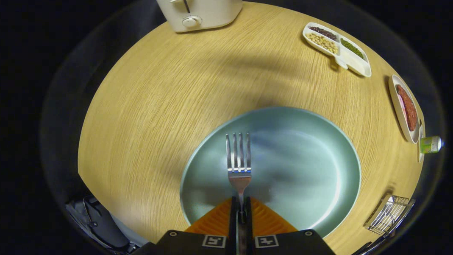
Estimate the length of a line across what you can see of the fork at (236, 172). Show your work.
True size ≈ 2.3 cm
Endpoints: (227, 173), (251, 172)
Size in the image = √((251 - 227)² + (173 - 172)²) = 24 px
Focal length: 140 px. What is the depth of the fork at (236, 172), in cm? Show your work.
Distance from the camera = focal length × true size / size in the image = 140 × 2.3 / 24 = 13.4 cm
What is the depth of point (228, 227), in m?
0.083
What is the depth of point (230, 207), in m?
0.118
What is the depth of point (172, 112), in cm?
16.2
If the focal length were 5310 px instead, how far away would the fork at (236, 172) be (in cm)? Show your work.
Distance from the camera = focal length × true size / size in the image = 5310 × 2.3 / 24 = 508.9 cm
